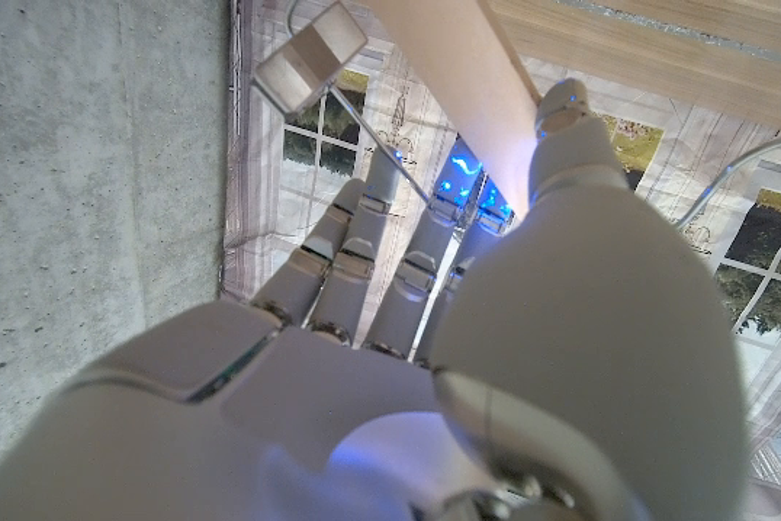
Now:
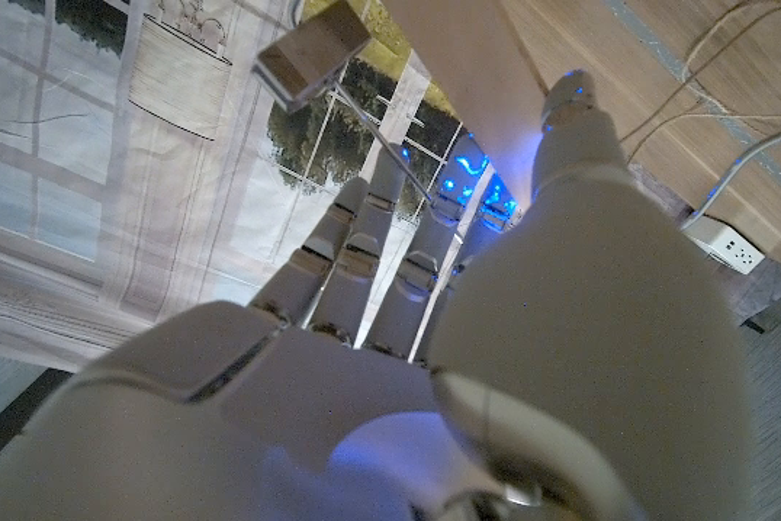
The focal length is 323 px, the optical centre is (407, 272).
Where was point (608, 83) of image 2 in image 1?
[766, 93]
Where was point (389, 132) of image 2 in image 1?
hidden
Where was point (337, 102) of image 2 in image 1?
hidden
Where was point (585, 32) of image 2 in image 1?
[726, 67]
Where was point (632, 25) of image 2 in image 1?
[774, 57]
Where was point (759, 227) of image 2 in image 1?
out of view
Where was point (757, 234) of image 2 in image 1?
out of view
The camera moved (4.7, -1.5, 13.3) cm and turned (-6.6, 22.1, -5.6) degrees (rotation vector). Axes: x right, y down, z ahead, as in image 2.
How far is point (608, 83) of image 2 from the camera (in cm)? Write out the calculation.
Match in image 1: (766, 93)
Lens distortion: small, but non-square pixels can throw off triangulation
Estimated depth ≈ 37.8 cm
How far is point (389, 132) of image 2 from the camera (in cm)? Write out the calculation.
Match in image 1: hidden, so can't triangulate
Estimated depth ≈ 51.7 cm
